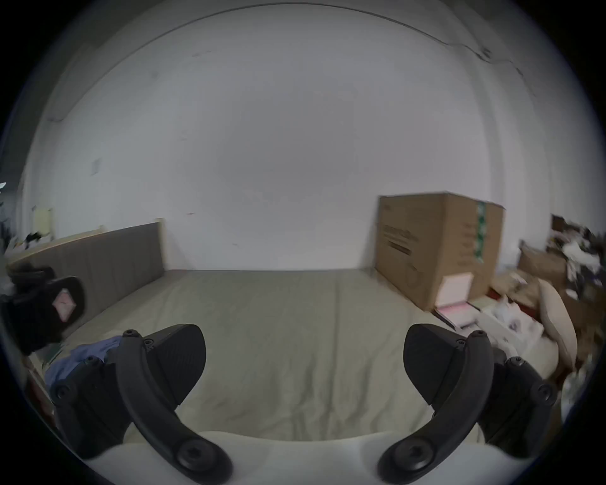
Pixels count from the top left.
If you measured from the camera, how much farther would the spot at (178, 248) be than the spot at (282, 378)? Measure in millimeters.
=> Around 720 mm, I think.
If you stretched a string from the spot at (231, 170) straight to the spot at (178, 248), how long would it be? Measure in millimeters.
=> I get 665 mm.
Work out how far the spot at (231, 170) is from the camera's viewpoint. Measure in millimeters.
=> Somewhere near 1016 mm.
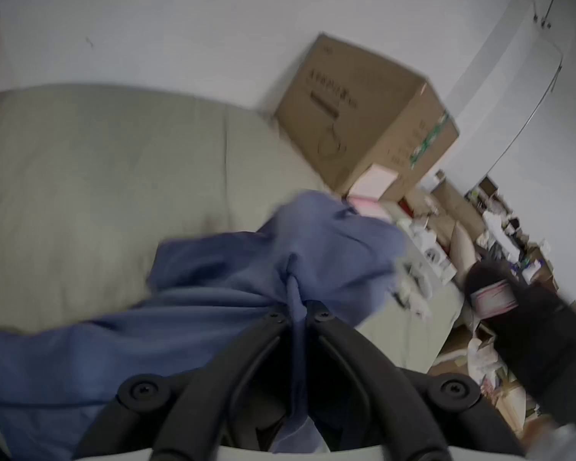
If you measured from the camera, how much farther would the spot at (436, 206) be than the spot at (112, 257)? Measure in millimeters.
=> Around 1003 mm, I think.
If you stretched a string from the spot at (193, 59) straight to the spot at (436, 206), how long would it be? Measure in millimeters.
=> I get 1606 mm.
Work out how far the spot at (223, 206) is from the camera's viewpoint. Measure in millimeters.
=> Somewhere near 425 mm.
